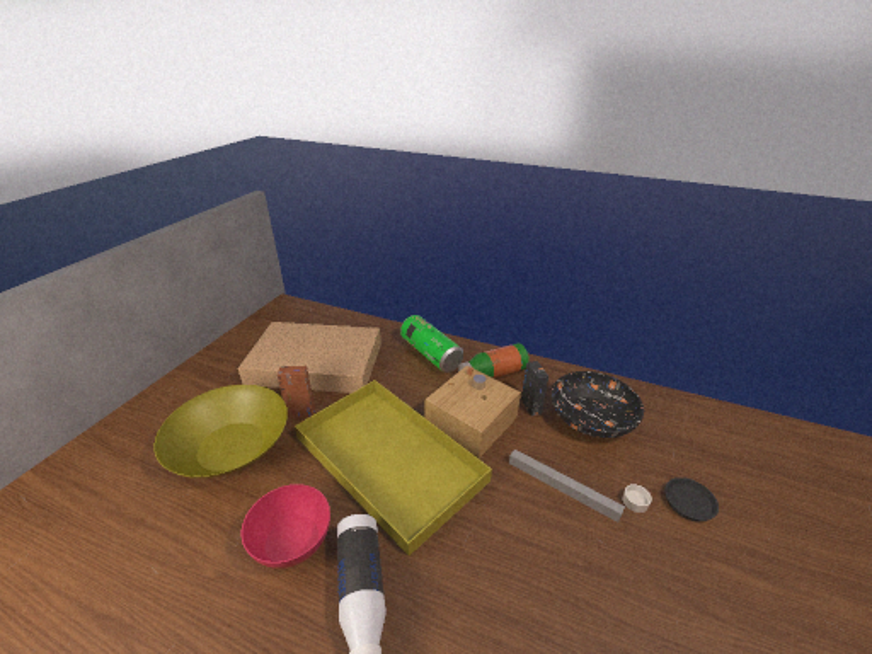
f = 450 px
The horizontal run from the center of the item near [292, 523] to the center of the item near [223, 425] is 18.8 centimetres.
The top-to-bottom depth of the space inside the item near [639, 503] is 1.1 centimetres.
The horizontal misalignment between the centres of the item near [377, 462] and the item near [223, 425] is 23.0 centimetres.
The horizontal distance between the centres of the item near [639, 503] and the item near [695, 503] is 7.0 centimetres.
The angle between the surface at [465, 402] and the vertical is 90°.
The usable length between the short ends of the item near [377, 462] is 24.7 centimetres.
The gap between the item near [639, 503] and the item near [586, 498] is 1.5 centimetres.
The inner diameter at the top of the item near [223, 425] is 16.9 centimetres.
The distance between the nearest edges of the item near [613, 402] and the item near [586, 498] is 7.9 centimetres.
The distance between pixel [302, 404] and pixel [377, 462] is 15.3 centimetres.
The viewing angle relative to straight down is 56°.
